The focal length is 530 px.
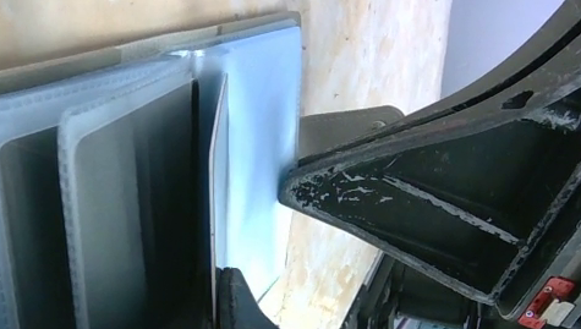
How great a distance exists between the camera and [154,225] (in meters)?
0.115

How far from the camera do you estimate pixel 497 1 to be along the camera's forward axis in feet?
2.163

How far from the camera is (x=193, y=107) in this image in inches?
5.13

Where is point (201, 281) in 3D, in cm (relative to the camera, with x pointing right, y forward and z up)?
(-2.2, 12.5, -2.9)

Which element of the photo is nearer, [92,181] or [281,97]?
[92,181]

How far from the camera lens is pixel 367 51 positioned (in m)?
0.311

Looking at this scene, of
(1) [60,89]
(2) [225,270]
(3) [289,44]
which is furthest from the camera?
(3) [289,44]

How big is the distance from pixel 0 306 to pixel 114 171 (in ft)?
0.105

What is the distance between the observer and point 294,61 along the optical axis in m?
0.182

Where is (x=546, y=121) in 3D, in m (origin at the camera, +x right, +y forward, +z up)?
(0.073, 0.165, 0.012)

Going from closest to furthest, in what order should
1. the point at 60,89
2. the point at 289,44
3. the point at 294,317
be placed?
the point at 60,89 < the point at 289,44 < the point at 294,317

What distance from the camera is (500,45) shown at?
2.237 ft

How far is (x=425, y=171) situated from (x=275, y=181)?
0.050m

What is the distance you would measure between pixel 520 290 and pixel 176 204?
4.53 inches

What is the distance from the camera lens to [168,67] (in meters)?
0.117

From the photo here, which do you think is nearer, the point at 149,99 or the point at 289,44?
the point at 149,99

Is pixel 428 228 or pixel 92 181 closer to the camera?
pixel 92 181

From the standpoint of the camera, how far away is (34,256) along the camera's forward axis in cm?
8.1

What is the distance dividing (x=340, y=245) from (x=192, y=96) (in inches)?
8.39

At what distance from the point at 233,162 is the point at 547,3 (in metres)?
0.604

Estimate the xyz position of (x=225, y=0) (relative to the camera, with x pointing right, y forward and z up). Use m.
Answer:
(-0.019, 0.152, 0.046)

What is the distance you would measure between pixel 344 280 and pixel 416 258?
0.168 m

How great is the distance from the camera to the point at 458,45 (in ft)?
2.265
